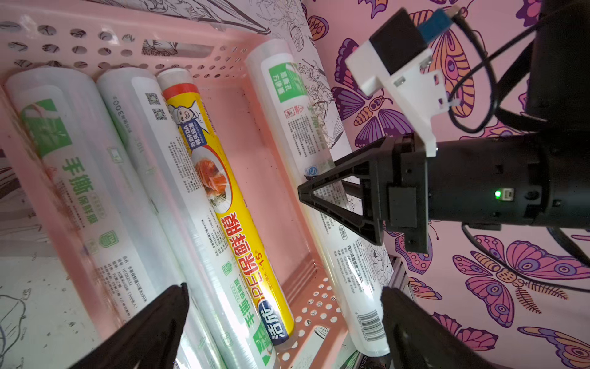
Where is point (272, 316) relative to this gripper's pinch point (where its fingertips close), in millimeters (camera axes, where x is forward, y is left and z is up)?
(124, 14, -84)

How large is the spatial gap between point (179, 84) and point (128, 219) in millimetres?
128

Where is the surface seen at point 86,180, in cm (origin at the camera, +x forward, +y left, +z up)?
(14.3, 13.7, 0.0)

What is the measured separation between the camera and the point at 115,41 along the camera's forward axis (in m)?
0.152

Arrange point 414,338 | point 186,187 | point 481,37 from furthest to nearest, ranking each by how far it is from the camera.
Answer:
point 481,37, point 186,187, point 414,338

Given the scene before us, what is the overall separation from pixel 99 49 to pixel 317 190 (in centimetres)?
19.7

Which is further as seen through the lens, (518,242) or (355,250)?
(518,242)

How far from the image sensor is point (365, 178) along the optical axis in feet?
0.501

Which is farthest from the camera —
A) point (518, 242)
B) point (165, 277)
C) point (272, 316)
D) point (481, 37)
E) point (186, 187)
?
point (518, 242)

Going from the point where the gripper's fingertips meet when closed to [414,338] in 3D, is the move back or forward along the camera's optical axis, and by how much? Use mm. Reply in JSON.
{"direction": "back", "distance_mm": 20}

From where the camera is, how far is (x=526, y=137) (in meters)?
0.128

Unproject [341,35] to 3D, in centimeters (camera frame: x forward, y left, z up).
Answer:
(50.4, -13.7, 33.2)

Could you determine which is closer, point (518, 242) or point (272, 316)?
point (272, 316)

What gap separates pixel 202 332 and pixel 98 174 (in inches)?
5.58

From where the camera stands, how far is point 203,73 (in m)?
0.238

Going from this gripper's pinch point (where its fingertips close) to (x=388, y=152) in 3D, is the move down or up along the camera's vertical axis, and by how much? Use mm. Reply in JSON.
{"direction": "up", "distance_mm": 68}

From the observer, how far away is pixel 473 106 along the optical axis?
15.58 inches

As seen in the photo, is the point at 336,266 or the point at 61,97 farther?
the point at 336,266

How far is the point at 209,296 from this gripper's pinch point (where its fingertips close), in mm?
111

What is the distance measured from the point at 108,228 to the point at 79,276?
44mm

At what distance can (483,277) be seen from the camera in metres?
0.475

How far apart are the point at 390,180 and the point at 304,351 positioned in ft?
0.661

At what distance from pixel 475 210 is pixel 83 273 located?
22.9 cm

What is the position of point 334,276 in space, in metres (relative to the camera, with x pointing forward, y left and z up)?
(0.204, -0.049, -0.088)

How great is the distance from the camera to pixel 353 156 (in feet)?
0.586

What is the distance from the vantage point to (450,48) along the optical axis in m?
0.394

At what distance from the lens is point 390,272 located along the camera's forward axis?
52.5 cm
